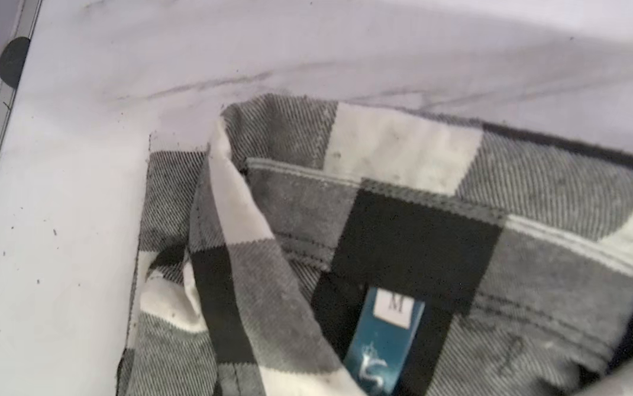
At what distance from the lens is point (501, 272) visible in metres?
0.126

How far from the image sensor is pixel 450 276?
0.126 m

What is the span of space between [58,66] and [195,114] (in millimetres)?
72

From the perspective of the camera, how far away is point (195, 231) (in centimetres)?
13.2

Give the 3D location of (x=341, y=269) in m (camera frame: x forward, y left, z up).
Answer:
(0.125, -0.006, -0.021)

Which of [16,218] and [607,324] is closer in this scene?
[607,324]

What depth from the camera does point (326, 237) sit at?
0.417 ft

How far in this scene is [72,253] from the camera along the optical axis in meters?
0.164

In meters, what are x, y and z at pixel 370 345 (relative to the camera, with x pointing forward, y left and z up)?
(0.123, -0.015, -0.041)

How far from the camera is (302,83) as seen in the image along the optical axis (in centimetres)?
17.3

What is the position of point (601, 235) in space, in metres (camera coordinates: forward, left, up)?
(0.125, -0.071, -0.010)

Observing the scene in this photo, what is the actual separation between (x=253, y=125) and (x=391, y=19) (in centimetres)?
7.9

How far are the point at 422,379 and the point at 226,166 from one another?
0.273 feet

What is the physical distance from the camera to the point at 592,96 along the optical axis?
178 mm

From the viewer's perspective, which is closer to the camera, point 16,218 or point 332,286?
point 332,286

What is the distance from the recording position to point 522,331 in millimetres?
122

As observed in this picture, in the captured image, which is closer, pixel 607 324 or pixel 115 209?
pixel 607 324

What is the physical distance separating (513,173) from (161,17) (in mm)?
147

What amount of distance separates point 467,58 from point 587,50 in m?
0.040

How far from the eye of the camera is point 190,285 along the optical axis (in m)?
0.128

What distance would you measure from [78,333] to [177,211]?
0.263ft
